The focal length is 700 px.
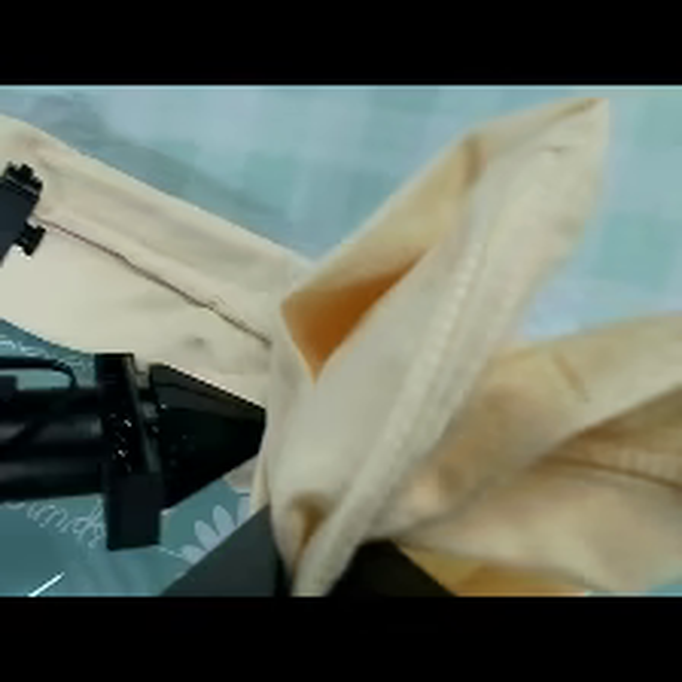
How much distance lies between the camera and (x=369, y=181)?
1.505 ft

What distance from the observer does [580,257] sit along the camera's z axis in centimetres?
42.0

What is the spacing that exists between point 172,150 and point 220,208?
0.06m

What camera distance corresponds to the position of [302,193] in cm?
47.5

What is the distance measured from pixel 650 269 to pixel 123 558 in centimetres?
41.2

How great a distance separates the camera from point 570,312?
42.2 cm

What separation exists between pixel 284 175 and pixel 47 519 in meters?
0.33

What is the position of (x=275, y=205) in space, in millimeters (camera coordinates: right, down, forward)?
(-14, -120, 482)

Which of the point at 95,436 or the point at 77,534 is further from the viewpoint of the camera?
the point at 77,534

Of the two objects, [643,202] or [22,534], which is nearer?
[643,202]

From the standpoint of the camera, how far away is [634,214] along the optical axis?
1.342ft

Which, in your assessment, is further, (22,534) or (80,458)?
(22,534)

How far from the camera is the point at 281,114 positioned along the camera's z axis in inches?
18.85

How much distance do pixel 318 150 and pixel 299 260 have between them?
0.245 feet

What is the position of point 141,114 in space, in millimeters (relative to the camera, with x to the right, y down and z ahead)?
(-114, -195, 514)

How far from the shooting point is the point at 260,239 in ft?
1.56

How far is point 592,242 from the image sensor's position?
41.8cm

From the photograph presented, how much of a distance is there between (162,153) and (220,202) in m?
0.06

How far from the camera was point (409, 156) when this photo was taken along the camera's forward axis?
0.45m

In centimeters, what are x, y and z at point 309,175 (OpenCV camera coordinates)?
(0.9, -13.8, 47.3)

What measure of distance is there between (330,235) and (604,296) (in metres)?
0.18
